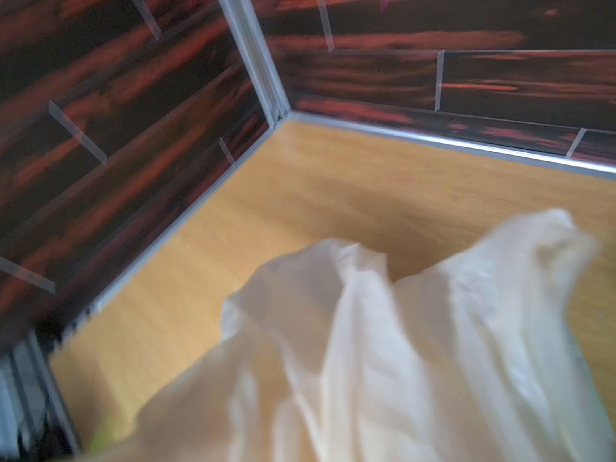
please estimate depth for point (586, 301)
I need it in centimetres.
29.4 cm
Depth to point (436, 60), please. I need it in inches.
17.1 in
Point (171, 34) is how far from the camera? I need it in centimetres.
53.3 cm
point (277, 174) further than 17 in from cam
Yes
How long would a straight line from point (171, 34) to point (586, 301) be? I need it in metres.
0.794 m
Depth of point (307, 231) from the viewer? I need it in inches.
18.8 in
